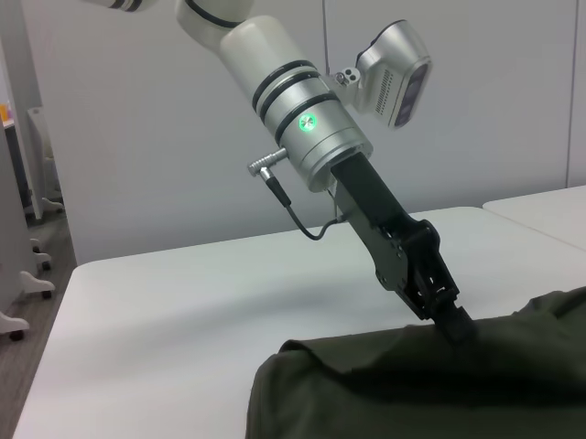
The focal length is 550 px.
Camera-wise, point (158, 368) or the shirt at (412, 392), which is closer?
shirt at (412, 392)
